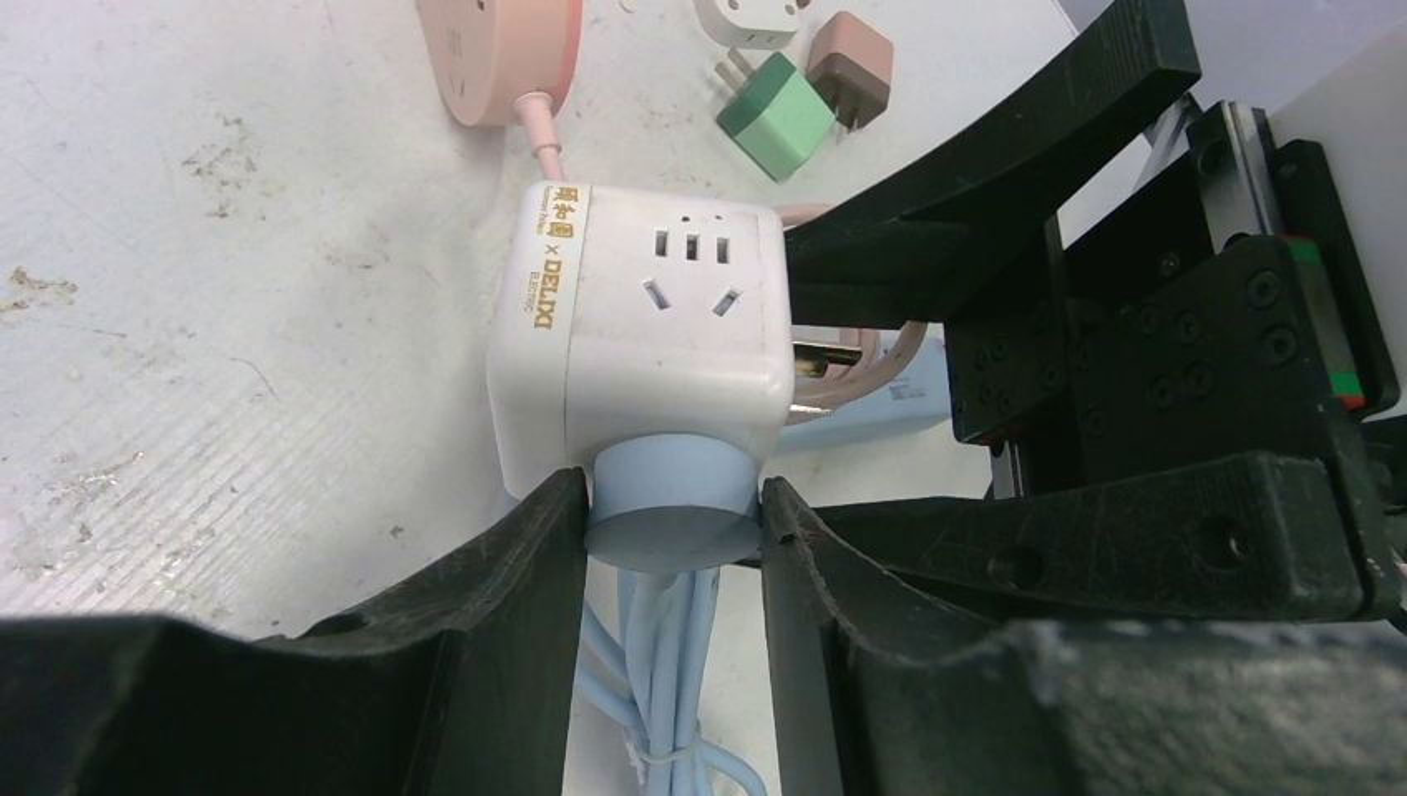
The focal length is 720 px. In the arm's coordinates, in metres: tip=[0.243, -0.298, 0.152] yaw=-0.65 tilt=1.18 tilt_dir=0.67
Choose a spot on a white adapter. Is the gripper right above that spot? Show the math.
White adapter: pixel (642, 380)
Going straight down, the gripper lands at: (674, 488)
Offset right in the picture: about -0.016 m
Offset up in the picture: about 0.017 m
Picture right, in the arm's axes = (cos(yaw), sin(yaw)) = (cos(-0.65), sin(-0.65)) = (0.796, -0.605)
Picture up, in the arm's axes = (-sin(yaw), cos(yaw)) = (0.605, 0.796)
Move = offset right * picture right + offset up * picture up = -0.016 * (0.796, -0.605) + 0.017 * (0.605, 0.796) = (-0.002, 0.023) m
Target = tip + move = (0.243, -0.298) + (-0.002, 0.023) = (0.241, -0.275) m
Distance to move = sqrt((-0.002)^2 + 0.023^2) = 0.023 m
Lined up (within 0.02 m)? 0.023 >= 0.02, so no
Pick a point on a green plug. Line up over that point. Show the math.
Green plug: pixel (778, 116)
Going straight down, the gripper lands at: (674, 488)
Offset right in the picture: about 0.110 m
Offset up in the picture: about 0.193 m
Picture right, in the arm's axes = (cos(yaw), sin(yaw)) = (cos(-0.65), sin(-0.65)) = (0.796, -0.605)
Picture up, in the arm's axes = (-sin(yaw), cos(yaw)) = (0.605, 0.796)
Move = offset right * picture right + offset up * picture up = 0.110 * (0.796, -0.605) + 0.193 * (0.605, 0.796) = (0.204, 0.087) m
Target = tip + move = (0.243, -0.298) + (0.204, 0.087) = (0.447, -0.211) m
Distance to move = sqrt(0.204^2 + 0.087^2) = 0.222 m
Lined up before moving (within 0.02 m)? 0.222 >= 0.02, so no
